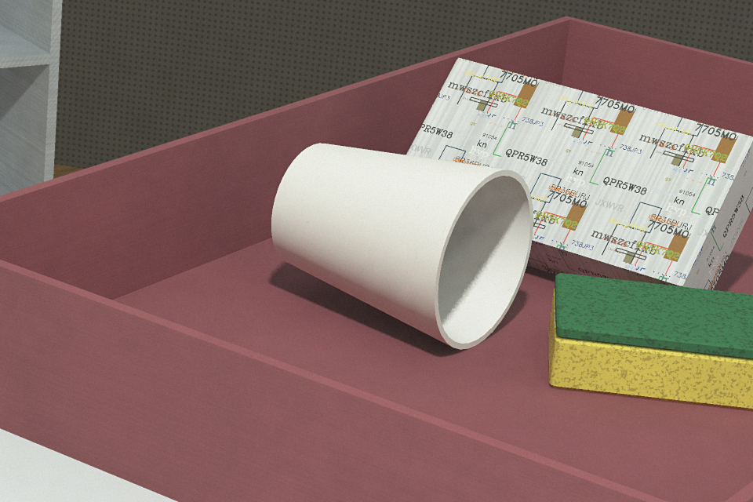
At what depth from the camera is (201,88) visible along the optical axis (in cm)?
416.3

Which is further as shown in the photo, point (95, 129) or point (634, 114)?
point (95, 129)

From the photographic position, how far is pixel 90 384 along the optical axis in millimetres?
972

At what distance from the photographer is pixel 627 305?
1.124 m

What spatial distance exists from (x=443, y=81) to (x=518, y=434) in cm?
37.2

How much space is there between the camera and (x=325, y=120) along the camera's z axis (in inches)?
50.14

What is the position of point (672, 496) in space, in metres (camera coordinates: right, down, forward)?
(0.129, 0.107, 1.003)

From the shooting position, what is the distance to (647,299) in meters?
1.135

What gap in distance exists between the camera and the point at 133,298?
115.8cm

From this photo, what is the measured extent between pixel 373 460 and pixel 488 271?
28.9 cm

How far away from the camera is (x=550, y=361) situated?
1.115m

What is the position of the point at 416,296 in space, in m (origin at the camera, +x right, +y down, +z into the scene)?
(0.019, 0.022, 1.103)

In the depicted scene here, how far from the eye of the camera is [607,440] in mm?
1052

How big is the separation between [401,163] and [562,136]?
0.464 ft

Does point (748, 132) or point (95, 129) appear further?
point (95, 129)

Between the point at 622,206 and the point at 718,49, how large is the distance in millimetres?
2818

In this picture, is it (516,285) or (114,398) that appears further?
(516,285)
